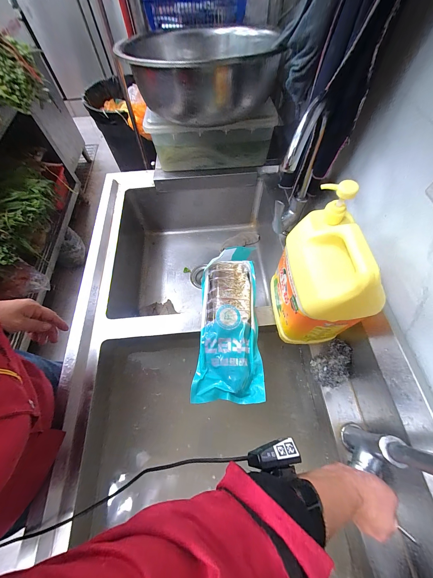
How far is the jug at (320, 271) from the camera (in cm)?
42.7
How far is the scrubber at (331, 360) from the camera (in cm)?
48.7
